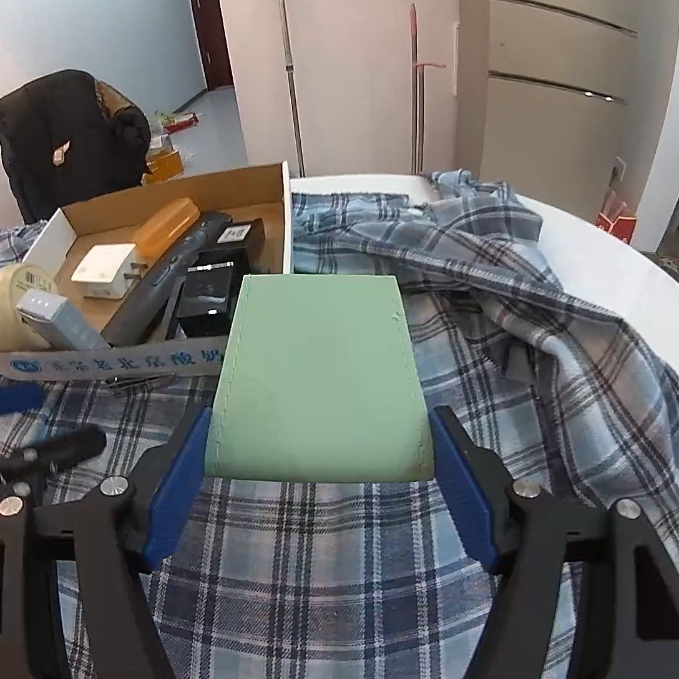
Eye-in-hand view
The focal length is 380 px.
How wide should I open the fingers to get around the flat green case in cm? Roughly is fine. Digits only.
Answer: 7
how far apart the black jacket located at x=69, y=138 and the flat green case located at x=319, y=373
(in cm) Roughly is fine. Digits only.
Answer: 151
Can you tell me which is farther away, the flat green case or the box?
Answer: box
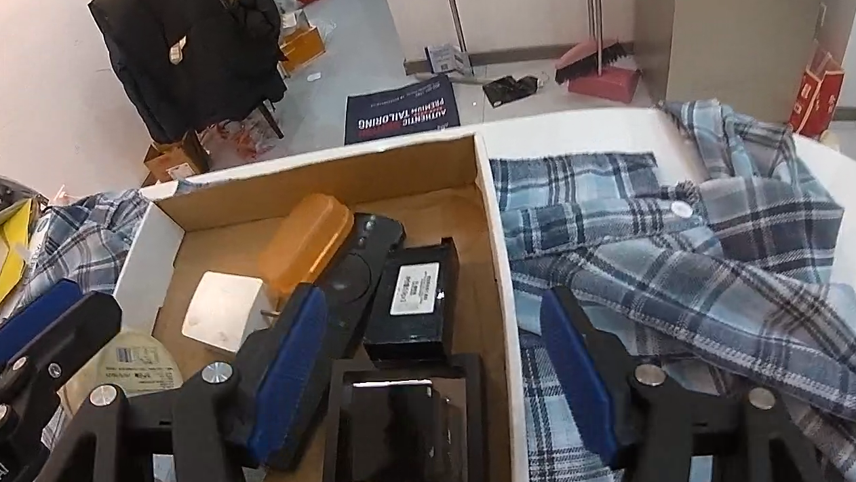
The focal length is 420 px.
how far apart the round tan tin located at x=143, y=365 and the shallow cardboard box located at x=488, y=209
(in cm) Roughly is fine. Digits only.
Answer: 20
